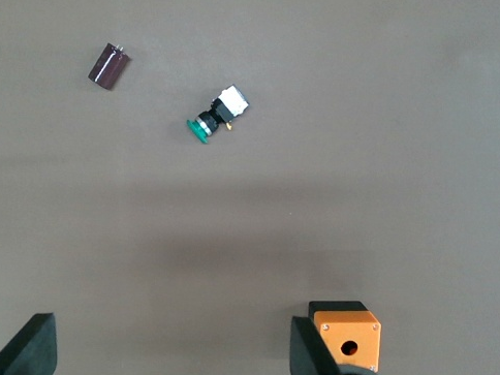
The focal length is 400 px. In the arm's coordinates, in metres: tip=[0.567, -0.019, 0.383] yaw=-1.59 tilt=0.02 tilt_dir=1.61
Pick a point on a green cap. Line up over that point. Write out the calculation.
Green cap: pixel (194, 126)
Going straight down, the gripper lands at: (198, 190)
Gap right in the picture ≈ -0.004 m
Gap up in the picture ≈ 0.085 m
Picture right, in the arm's axes = (cos(yaw), sin(yaw)) = (cos(-1.59), sin(-1.59)) = (-0.019, -1.000)
Picture up, in the arm's axes = (-sin(yaw), cos(yaw)) = (1.000, -0.019)
Move = gap right × picture right + gap up × picture up = -0.004 × (-0.019, -1.000) + 0.085 × (1.000, -0.019) = (0.085, 0.002) m
New position = tip + move = (0.567, -0.019) + (0.085, 0.002) = (0.652, -0.017) m
Length of the move = √(0.085² + 0.002²) = 0.085 m
Lined up before moving (within 0.02 m)? 0.085 ≥ 0.02, so no
